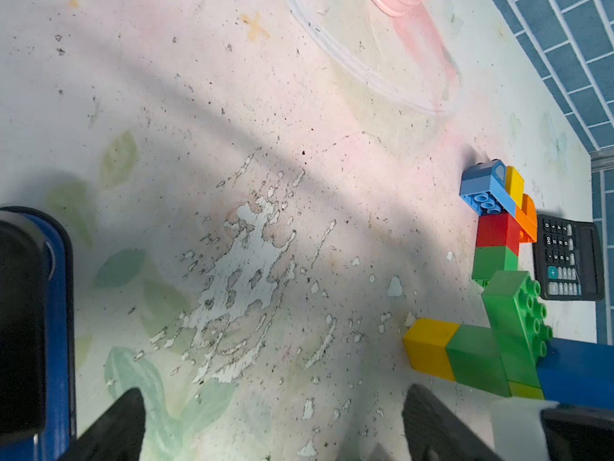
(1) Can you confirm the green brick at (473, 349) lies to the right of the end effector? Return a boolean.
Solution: True
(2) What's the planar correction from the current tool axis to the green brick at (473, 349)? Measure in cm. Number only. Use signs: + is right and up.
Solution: 14.9, -10.0
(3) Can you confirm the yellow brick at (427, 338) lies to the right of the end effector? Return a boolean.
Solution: True
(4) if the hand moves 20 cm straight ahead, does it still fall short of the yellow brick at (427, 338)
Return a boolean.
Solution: False
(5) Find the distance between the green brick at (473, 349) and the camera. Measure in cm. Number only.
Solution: 23.1
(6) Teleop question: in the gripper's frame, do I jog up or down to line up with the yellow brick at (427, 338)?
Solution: down
